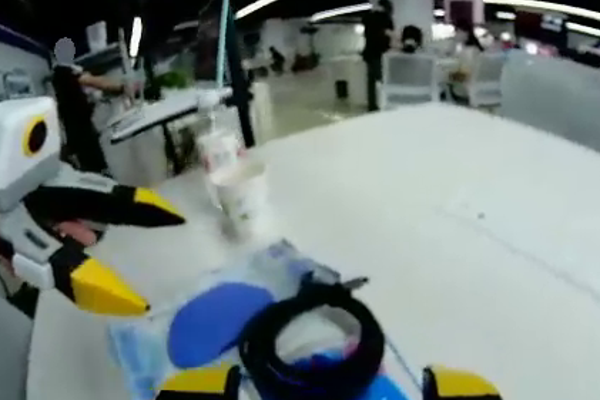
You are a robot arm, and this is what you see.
In the real world, how wide is the cup at x=241, y=184? Answer: 5.7 centimetres.
